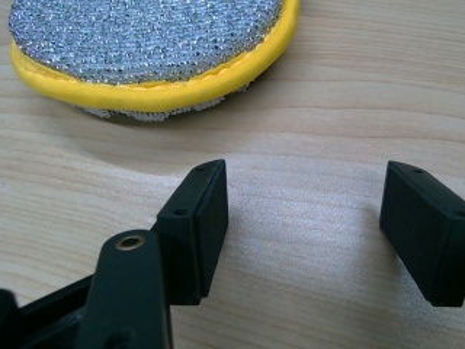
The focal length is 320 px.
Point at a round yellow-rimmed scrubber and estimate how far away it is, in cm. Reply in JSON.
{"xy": [146, 60], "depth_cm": 10.8}
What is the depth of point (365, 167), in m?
0.120
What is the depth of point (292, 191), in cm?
11.5
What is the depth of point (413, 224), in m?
0.080
